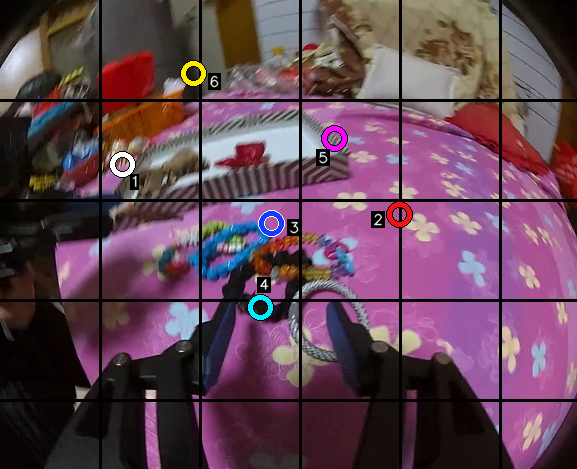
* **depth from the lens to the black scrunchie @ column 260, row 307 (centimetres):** 14.5
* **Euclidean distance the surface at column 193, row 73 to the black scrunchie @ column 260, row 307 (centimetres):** 202.1
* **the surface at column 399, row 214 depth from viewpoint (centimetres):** 21.1
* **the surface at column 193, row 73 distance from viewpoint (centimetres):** 132.2
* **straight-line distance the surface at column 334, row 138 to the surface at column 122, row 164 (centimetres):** 53.1
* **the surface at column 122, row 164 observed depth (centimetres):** 45.1
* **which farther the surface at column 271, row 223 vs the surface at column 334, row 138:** surface at column 334, row 138
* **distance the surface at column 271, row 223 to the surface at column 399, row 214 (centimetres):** 13.8
